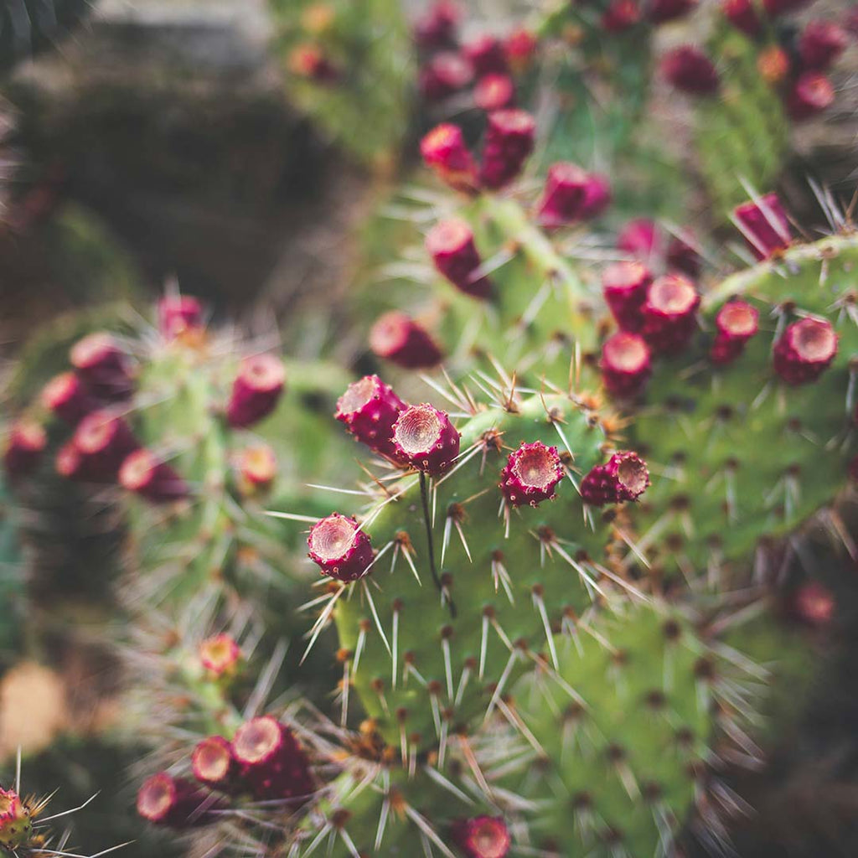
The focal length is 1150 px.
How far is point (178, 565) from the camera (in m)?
0.68
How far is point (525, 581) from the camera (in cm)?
52.7
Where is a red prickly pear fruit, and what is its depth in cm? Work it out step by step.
Position in the image: (272, 760)
Opposite edges: (245, 722), (301, 799)
Span in pixels = sqrt((301 - 245)^2 + (799 - 722)^2) = 95 px
Actual span ≈ 4.4 cm
Depth = focal length * actual span / span in pixels = 1150 * 4.4 / 95 = 53.3 cm
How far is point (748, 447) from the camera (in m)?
0.60
